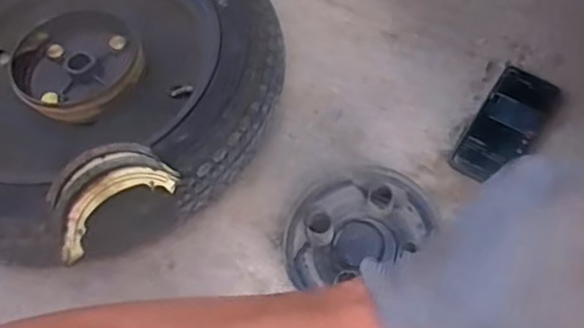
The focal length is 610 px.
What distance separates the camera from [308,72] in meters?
0.784

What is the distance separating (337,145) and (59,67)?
0.340m

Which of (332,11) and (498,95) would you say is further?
(332,11)

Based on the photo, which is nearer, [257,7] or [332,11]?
[257,7]

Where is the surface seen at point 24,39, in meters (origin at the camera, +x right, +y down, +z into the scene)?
(-0.310, -0.152, 0.793)

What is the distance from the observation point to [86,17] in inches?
31.63

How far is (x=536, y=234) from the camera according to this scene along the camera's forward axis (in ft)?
0.657

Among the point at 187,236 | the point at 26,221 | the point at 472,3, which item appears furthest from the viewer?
the point at 472,3

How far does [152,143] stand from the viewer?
2.175ft

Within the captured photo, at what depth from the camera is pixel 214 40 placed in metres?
0.735

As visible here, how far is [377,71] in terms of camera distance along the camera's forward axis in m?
0.766

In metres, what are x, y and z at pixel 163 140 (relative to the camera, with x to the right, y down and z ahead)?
(-0.127, -0.026, 0.663)

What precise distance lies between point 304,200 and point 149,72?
0.825ft

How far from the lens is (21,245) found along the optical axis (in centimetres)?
64.2

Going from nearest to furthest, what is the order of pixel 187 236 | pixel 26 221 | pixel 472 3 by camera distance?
pixel 26 221 → pixel 187 236 → pixel 472 3

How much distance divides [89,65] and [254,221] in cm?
27.3

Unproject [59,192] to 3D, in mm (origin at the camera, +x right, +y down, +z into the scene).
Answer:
(-203, 23, 607)

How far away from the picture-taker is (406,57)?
30.01 inches

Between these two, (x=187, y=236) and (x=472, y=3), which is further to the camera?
(x=472, y=3)

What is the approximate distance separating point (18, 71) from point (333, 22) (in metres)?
0.375

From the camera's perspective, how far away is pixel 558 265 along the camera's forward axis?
0.196 metres

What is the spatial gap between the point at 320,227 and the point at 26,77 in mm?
391

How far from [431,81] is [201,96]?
274 millimetres
